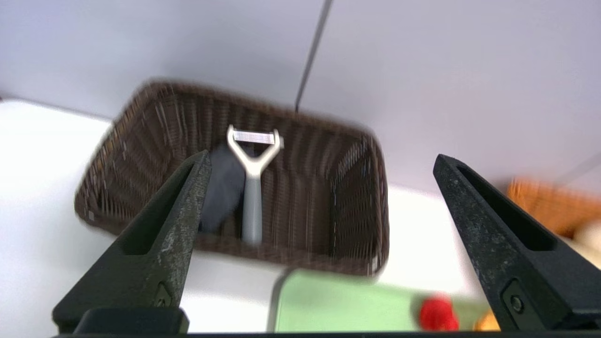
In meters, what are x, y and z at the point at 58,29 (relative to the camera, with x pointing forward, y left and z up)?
(0.335, 0.269, 0.158)

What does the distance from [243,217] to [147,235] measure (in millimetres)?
277

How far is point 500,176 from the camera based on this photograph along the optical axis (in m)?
0.44

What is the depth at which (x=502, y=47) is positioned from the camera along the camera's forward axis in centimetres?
29.5

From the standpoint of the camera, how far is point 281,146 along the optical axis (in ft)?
1.34

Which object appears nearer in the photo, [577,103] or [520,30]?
[520,30]

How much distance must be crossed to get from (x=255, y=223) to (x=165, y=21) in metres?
0.24

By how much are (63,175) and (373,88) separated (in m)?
0.40

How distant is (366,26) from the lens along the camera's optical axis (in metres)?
0.30

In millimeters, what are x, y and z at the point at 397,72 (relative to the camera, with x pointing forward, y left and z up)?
(330, -107, 108)

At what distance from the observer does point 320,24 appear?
29.9 centimetres

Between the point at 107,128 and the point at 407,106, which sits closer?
the point at 407,106

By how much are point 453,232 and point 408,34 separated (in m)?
0.32

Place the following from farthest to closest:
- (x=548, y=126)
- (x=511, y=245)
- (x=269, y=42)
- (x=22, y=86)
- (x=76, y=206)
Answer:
(x=22, y=86)
(x=548, y=126)
(x=269, y=42)
(x=76, y=206)
(x=511, y=245)

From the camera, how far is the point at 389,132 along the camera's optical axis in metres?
0.40

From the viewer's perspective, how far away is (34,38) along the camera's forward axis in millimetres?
347

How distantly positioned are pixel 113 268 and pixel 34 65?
0.45m

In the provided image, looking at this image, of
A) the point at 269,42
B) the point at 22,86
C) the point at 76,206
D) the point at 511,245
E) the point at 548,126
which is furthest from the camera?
the point at 22,86

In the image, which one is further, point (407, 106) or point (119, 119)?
point (407, 106)

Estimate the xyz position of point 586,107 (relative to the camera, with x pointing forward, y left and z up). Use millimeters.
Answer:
(336, -321, 71)

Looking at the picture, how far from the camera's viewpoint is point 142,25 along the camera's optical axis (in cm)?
32.0

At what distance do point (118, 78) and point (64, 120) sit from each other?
0.13 meters

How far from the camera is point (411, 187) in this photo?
0.48 m
